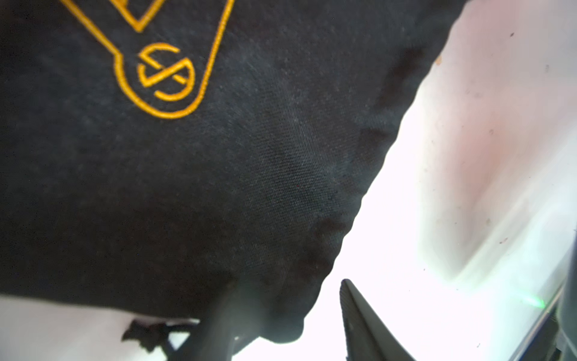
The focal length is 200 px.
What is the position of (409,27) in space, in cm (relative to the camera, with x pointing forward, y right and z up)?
(10.7, 6.3, 7.4)

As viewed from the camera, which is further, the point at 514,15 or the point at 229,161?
the point at 514,15

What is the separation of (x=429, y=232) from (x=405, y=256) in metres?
0.025

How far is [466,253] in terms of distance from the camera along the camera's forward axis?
0.165 meters

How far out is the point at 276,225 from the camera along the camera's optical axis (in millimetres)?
102

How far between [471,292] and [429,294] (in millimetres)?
56

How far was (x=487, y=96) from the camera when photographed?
143 mm

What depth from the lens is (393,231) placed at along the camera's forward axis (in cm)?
13.2

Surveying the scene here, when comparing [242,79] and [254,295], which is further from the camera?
[254,295]

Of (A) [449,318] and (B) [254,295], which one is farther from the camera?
(A) [449,318]

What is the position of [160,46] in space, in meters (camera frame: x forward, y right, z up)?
(0.072, -0.046, 0.043)

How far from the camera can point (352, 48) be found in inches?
3.83

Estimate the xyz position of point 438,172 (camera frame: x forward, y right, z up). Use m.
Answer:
(0.138, 0.102, 0.003)

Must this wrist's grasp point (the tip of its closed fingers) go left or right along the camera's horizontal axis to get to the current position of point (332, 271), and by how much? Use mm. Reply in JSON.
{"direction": "right", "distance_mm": 25}

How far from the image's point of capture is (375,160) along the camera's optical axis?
115 mm

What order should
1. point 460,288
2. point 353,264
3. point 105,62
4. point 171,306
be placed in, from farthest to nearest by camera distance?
point 460,288
point 353,264
point 171,306
point 105,62

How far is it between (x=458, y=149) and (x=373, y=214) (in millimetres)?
79

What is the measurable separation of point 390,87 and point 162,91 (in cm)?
10.9

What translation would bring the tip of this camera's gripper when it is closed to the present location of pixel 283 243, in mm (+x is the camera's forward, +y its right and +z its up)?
(10, -3, 18)

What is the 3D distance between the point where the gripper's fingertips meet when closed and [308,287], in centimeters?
2.1

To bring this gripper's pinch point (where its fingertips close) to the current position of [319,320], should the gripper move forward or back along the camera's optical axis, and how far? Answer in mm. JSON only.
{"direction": "forward", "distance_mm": 27}

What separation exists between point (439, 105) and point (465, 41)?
40 mm

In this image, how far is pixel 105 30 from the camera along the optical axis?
2.59 inches

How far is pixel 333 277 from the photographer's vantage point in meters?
0.121

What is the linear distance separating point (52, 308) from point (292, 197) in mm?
101

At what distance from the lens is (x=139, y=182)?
78 mm

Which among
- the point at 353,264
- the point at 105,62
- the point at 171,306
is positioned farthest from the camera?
the point at 353,264
